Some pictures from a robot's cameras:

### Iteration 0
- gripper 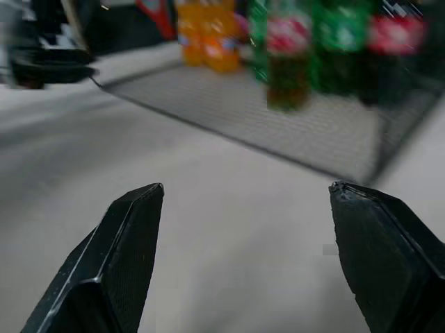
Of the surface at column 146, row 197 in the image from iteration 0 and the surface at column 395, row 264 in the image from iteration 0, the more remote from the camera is the surface at column 146, row 197 in the image from iteration 0.
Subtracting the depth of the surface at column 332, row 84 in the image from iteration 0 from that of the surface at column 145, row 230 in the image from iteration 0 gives -11.2 inches.

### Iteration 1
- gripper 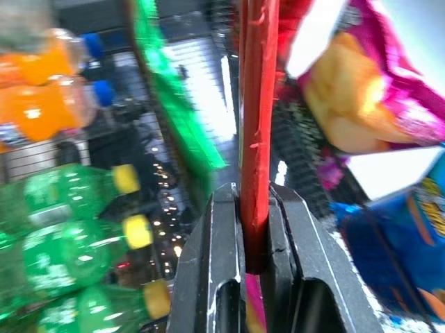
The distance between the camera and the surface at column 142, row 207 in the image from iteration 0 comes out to 3.1 inches.
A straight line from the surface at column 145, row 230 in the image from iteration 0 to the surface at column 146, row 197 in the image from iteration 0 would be 0.4 inches long.
